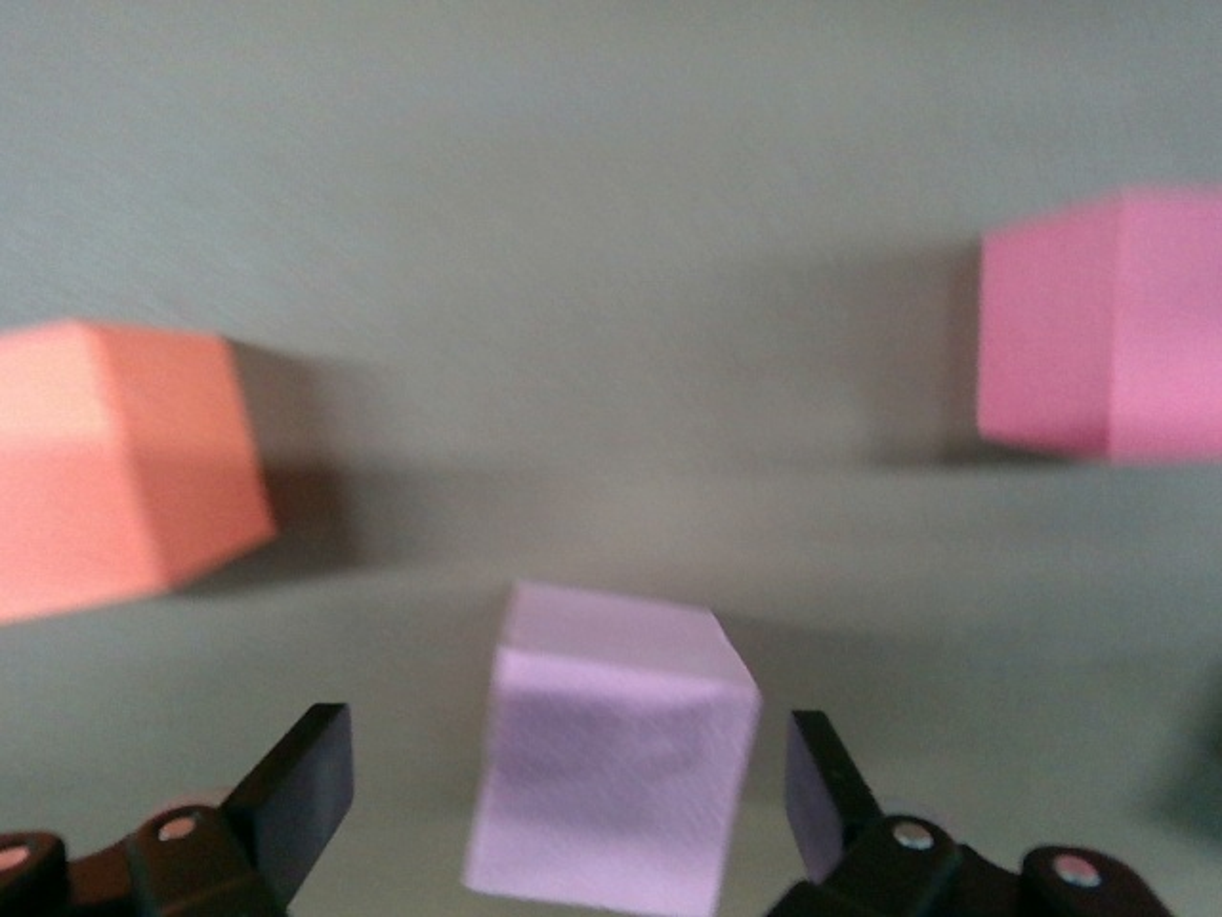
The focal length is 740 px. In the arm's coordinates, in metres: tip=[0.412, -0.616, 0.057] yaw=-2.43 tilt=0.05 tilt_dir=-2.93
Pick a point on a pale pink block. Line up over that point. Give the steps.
Pale pink block: at (611, 751)
Spot straight below the gripper: (570, 743)
Offset right in the image: about 0.009 m
Offset up in the image: about -0.003 m
Image right, in the arm's axes = (cos(yaw), sin(yaw)) = (cos(-2.43), sin(-2.43)) = (-0.757, -0.653)
Image up, in the arm's axes = (-sin(yaw), cos(yaw)) = (0.653, -0.757)
Move = offset right * image right + offset up * image up = 0.009 * (-0.757, -0.653) + (-0.003) * (0.653, -0.757) = (-0.009, -0.004) m
New position = tip + move = (0.412, -0.616) + (-0.009, -0.004) = (0.403, -0.620) m
Length of the move = sqrt((-0.009)^2 + (-0.004)^2) = 0.010 m
Lined up to begin with (within 0.02 m)? 0.010 < 0.02, so yes
